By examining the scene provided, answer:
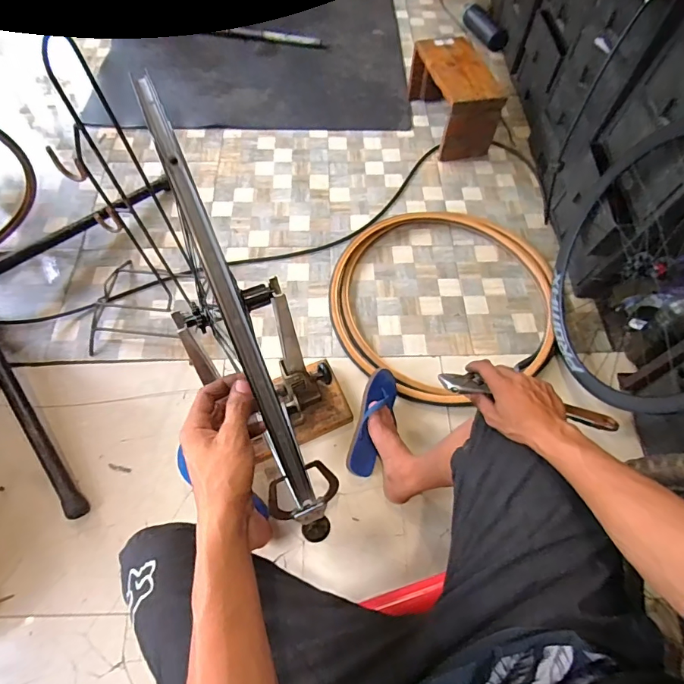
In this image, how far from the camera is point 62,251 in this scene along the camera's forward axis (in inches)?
54.06

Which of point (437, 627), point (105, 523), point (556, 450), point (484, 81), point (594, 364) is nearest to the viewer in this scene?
point (437, 627)

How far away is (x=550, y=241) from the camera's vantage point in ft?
4.655

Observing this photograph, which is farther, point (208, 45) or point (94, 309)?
point (208, 45)

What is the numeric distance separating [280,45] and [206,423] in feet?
6.494

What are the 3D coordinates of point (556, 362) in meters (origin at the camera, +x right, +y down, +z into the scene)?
(0.593, 0.056, 1.204)

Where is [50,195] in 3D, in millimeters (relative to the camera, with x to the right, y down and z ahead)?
(-944, -475, 1410)

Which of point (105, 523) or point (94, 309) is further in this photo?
point (94, 309)

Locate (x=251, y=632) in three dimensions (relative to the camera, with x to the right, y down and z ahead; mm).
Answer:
(-76, 243, 365)

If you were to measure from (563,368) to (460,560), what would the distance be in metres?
0.810

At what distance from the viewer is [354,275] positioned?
4.372 feet

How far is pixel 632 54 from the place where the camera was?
1.092 m

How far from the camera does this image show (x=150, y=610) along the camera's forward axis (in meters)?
0.493

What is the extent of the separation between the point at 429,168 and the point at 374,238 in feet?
1.248

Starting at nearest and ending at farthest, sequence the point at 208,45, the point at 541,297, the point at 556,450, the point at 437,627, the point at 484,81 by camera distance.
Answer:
the point at 437,627 → the point at 556,450 → the point at 541,297 → the point at 484,81 → the point at 208,45

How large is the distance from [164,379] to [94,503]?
323 millimetres

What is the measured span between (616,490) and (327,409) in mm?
722

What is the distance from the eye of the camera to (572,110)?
54.72 inches

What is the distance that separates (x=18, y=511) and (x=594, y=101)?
1840mm

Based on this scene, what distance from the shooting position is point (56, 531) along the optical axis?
1004 millimetres

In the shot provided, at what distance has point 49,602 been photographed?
92.1cm

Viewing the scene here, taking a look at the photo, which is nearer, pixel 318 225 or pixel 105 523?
pixel 105 523

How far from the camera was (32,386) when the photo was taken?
115.1cm
